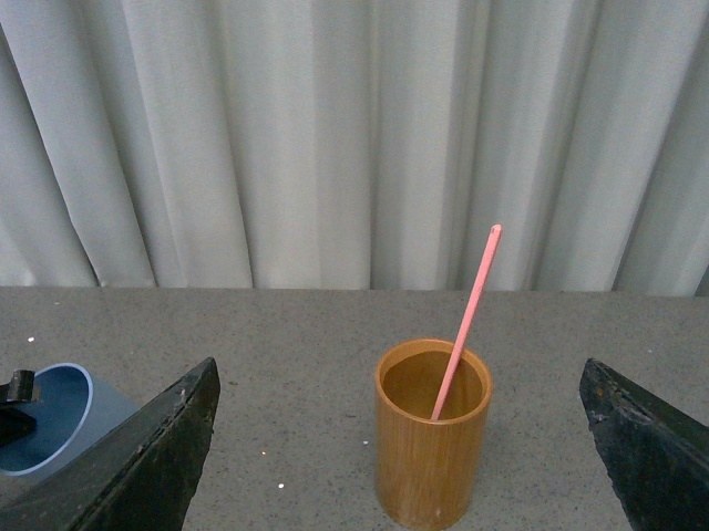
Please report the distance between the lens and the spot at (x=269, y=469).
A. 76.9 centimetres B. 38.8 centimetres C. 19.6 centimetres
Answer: B
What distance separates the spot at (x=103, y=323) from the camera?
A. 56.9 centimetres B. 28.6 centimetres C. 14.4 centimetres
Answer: A
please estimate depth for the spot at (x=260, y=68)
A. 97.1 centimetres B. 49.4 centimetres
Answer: B
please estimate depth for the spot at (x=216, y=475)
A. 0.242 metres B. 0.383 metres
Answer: B
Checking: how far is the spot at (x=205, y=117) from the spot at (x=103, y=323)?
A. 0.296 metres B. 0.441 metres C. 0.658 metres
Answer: A
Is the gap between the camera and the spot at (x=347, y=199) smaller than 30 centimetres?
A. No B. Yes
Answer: A
